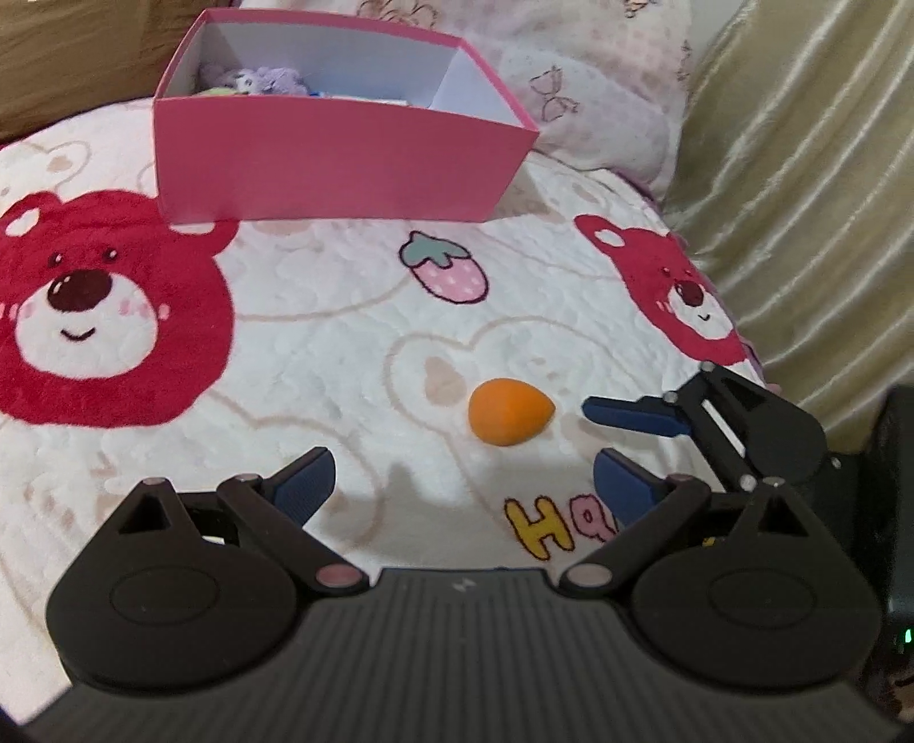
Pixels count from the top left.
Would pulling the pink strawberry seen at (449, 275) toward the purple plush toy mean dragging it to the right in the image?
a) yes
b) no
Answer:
b) no
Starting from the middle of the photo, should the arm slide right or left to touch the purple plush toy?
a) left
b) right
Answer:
a) left
